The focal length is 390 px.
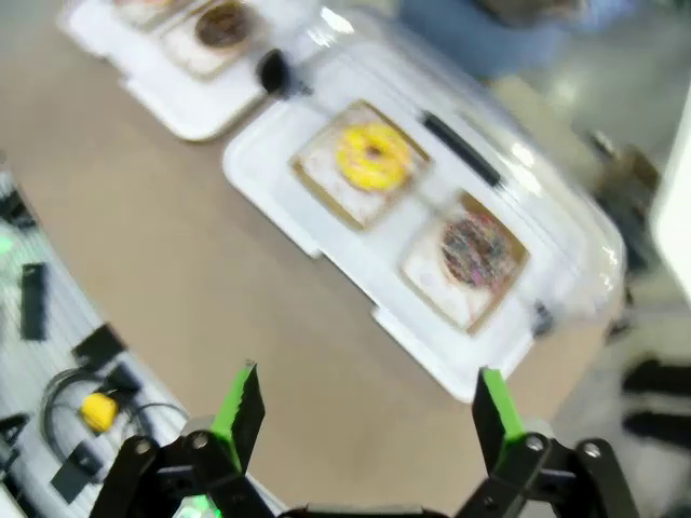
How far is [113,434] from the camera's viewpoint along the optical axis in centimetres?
54.9

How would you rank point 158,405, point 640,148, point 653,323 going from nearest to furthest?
1. point 158,405
2. point 653,323
3. point 640,148

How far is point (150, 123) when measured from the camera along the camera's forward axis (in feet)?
1.65

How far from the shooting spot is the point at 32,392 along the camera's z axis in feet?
1.83

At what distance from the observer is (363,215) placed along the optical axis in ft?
1.64

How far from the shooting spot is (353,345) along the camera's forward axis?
0.48 metres

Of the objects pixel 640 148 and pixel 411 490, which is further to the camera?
pixel 640 148

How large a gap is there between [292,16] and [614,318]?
2.359 feet

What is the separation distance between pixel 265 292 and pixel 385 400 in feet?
0.68

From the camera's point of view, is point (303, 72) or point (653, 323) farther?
point (653, 323)

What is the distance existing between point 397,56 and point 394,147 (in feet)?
0.48

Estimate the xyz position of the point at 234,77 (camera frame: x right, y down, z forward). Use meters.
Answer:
(-0.165, -0.281, 0.517)

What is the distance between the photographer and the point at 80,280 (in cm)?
46.4

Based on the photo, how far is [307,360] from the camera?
477mm

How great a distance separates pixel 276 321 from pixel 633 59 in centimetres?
271.7

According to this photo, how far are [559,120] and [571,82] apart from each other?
0.33m

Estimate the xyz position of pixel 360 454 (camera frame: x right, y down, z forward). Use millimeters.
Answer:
(18, 242, 463)

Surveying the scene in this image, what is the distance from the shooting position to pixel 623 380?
1326 millimetres

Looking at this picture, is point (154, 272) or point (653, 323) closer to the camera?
point (154, 272)

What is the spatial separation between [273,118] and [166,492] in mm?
482

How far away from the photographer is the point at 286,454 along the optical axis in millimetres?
456

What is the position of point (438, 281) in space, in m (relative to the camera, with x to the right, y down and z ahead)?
(0.117, 0.018, 0.485)

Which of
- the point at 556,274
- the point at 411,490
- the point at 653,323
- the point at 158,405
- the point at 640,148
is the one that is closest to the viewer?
the point at 411,490
